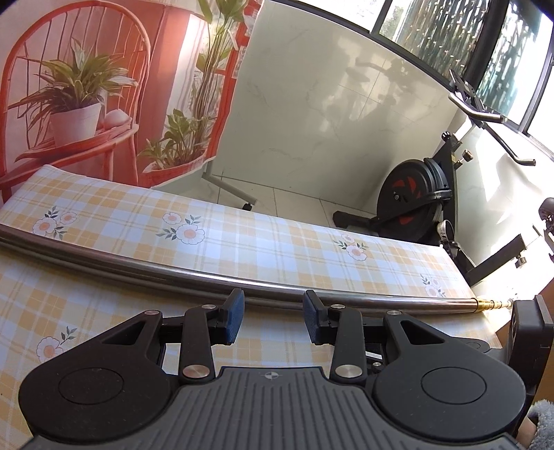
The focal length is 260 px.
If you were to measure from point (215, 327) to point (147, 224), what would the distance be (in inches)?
10.45

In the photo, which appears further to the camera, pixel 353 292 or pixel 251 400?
pixel 353 292

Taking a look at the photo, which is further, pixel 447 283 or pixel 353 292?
pixel 447 283

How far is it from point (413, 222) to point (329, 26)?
100.7 centimetres

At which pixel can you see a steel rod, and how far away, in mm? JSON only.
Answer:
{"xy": [138, 266], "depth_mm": 233}

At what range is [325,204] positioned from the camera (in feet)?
4.953

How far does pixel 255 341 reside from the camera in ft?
0.806

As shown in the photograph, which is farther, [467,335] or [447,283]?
[447,283]

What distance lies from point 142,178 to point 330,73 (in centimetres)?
96.3

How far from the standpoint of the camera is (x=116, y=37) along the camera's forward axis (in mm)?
364

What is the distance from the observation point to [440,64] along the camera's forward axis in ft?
3.590

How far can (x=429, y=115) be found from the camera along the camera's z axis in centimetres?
118.8

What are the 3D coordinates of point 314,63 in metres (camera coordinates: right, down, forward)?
(0.199, -0.799, 1.010)

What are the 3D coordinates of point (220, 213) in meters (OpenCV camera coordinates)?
(-0.078, -0.032, 0.385)

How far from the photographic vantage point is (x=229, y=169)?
1.321m

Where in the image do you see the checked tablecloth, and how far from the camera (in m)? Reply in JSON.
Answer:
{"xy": [277, 242], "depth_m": 0.373}

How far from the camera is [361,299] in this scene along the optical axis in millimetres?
297

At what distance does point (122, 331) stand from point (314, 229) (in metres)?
0.381

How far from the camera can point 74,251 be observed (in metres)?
0.213
